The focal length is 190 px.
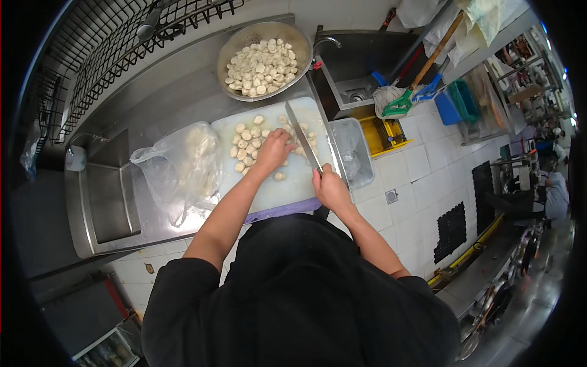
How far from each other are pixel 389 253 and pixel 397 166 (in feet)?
4.41

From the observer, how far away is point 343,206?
44.0 centimetres

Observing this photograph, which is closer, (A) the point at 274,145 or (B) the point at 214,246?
(B) the point at 214,246

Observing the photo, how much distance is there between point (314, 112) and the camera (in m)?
0.62

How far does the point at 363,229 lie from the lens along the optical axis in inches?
16.47

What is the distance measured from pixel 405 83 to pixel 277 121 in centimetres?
103.3

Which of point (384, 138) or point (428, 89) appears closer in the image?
point (428, 89)

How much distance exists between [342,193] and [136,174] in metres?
0.81

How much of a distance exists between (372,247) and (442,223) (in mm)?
1750

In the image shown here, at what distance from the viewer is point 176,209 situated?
1.742 feet

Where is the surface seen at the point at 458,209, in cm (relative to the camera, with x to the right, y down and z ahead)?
(180.1, 35.9, 148.4)

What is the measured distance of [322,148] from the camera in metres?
0.61

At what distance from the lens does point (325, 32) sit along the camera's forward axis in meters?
0.66

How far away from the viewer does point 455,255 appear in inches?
58.53

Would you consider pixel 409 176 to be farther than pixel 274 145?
Yes

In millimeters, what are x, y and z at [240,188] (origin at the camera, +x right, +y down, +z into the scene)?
(-142, 28, 461)

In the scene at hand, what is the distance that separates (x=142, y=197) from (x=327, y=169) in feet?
2.51

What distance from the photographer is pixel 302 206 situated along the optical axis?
1.990 feet

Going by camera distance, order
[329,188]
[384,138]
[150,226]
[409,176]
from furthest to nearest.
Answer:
[409,176]
[384,138]
[150,226]
[329,188]

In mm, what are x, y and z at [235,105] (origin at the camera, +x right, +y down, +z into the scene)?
(-229, -271, 647)

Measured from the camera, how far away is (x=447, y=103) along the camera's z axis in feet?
4.47

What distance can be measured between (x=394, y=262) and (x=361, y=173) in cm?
73.6

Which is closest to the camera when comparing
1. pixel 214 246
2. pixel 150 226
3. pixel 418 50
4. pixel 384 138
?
pixel 214 246
